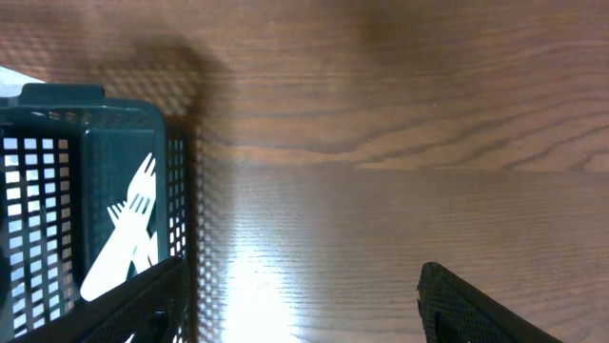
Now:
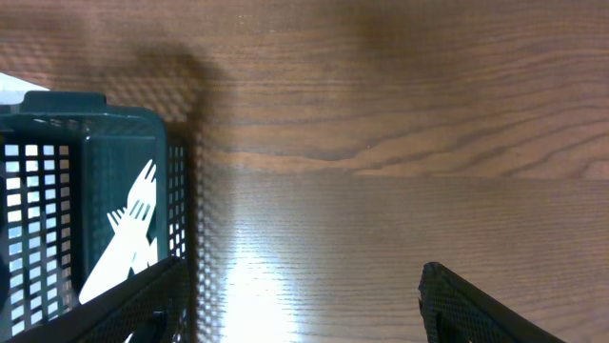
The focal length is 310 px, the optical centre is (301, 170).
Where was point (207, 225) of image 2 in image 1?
[208, 218]
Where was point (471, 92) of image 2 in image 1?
[472, 85]
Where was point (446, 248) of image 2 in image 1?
[447, 241]
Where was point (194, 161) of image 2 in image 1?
[194, 155]
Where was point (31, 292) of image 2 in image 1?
[33, 286]
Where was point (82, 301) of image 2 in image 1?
[84, 296]
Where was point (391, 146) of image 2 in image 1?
[392, 139]
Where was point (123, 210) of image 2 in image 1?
[123, 203]
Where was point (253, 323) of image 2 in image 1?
[254, 316]
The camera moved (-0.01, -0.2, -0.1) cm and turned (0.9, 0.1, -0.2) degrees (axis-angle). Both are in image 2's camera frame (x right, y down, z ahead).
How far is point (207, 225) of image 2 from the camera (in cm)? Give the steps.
Same point in image 1: (208, 218)
Lens distortion: small
With the camera's turn undone = (208, 218) rotated by (-0.9, -0.1, 0.2) degrees = (207, 223)
Parallax in y = 223 − 225 = -2 px, too small to triangulate
Depth by eye ≈ 29.9 cm
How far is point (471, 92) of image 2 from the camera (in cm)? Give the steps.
Same point in image 1: (472, 85)
Lens distortion: small
With the camera's turn undone = (472, 85) rotated by (-0.9, -0.1, 0.2) degrees = (471, 91)
Parallax in y = 91 − 92 = -1 px, too small to triangulate
Depth by eye ≈ 29.2 cm
